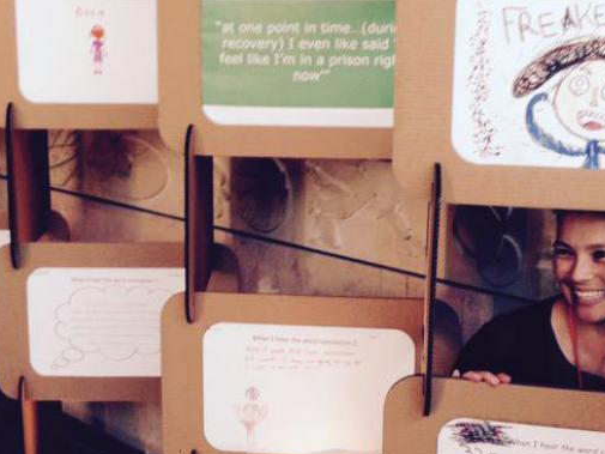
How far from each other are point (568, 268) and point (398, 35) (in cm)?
53

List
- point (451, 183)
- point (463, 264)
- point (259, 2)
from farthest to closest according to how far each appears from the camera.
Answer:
point (463, 264) > point (259, 2) > point (451, 183)

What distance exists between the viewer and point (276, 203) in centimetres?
243

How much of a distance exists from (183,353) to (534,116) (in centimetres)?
83

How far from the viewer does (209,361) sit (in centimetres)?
192

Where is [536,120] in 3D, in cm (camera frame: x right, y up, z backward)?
(30, 14, -138)

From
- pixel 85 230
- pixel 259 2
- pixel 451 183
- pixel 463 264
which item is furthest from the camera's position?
pixel 85 230

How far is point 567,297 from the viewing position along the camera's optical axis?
1.75 meters

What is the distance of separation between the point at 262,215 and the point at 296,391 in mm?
639

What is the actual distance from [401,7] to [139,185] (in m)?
1.50

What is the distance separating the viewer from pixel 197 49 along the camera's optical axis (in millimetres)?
1779

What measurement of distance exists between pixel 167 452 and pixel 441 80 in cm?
94

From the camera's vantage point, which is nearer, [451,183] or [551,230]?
[451,183]

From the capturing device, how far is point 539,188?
1.39 metres

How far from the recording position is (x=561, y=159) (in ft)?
4.53

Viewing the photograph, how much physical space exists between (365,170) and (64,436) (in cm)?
139

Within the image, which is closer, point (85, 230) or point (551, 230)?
point (551, 230)

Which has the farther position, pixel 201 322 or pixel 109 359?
pixel 109 359

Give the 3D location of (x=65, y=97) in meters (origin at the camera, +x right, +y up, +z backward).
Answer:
(-0.48, 0.26, -2.13)

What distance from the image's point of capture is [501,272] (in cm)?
203

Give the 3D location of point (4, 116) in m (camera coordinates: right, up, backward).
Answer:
(-0.60, 0.22, -2.13)

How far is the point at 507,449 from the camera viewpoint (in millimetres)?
1490

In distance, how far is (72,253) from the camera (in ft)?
7.36
